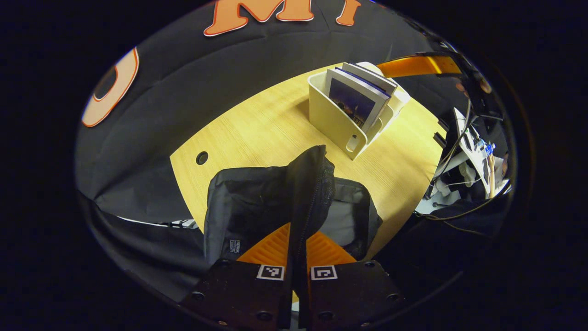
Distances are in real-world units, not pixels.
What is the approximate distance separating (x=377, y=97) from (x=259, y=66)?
1.384ft

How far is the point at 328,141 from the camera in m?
0.459

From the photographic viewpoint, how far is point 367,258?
1.063 ft

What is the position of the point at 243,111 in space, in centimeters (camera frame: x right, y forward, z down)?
(-19.8, 51.8, -25.8)

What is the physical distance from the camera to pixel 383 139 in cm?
46.2

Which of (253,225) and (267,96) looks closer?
(253,225)

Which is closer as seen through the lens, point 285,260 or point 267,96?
point 285,260

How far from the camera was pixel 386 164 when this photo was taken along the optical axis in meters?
0.428

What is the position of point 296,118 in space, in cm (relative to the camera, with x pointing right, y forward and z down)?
(0.9, 49.5, -20.2)

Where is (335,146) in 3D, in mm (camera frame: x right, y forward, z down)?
(135, 453, -80)

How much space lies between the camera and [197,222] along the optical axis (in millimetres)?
373

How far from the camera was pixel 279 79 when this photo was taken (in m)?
0.540

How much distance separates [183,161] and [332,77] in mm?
595

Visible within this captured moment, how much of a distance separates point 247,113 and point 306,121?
0.229 m

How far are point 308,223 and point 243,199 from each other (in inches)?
9.63

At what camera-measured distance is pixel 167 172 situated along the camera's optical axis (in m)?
0.478

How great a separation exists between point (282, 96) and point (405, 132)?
54.6 cm

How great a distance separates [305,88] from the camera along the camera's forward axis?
55.5cm

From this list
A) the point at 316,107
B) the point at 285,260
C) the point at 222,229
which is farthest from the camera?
the point at 316,107

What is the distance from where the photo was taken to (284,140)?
18.21 inches

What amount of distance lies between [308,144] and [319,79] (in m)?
0.235

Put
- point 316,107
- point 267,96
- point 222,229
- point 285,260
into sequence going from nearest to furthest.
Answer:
1. point 285,260
2. point 222,229
3. point 316,107
4. point 267,96

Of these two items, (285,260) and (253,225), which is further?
(253,225)
